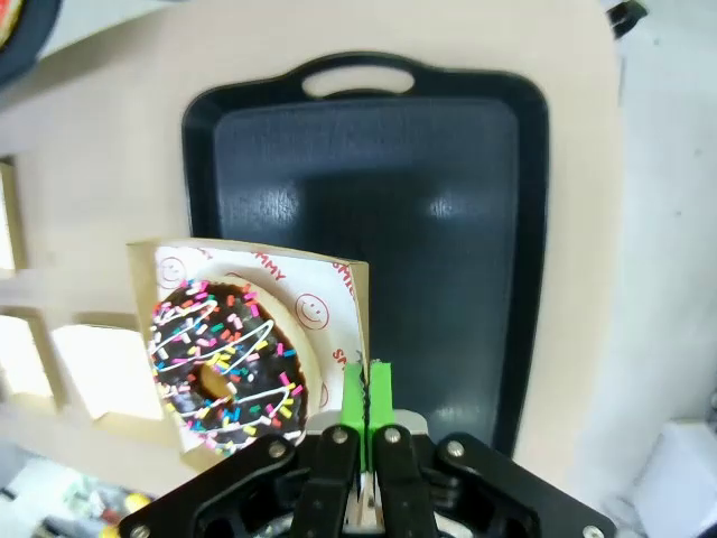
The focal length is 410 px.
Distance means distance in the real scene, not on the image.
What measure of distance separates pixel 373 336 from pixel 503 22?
0.289 m

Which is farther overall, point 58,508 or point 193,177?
point 58,508

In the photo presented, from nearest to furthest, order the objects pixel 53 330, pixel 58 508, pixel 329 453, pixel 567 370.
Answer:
pixel 329 453 → pixel 567 370 → pixel 53 330 → pixel 58 508

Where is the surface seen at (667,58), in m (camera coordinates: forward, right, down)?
(0.799, 0.864, -0.626)

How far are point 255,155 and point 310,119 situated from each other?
54 mm

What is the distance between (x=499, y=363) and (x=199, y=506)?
31.8cm

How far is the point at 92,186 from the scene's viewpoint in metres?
0.339

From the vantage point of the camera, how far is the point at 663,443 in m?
1.229

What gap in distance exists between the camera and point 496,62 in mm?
278

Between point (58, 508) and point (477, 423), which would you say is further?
point (58, 508)

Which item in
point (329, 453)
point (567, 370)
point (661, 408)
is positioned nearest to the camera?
point (329, 453)

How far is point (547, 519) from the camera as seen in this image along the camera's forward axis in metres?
0.069

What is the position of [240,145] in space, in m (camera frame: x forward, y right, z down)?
(0.316, -0.103, -0.111)

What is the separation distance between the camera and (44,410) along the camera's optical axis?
17.19 inches

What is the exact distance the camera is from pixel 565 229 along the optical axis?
312mm

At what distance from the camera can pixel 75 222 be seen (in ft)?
1.158

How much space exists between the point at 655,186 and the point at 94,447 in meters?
1.399

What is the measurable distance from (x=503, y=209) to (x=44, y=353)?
1.818ft

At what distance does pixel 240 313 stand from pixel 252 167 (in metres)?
0.200

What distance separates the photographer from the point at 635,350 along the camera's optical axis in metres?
1.090

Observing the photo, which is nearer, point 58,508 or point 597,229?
point 597,229

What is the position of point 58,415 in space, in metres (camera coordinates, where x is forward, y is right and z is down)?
(0.449, -0.443, 0.199)

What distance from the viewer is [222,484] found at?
8.6cm
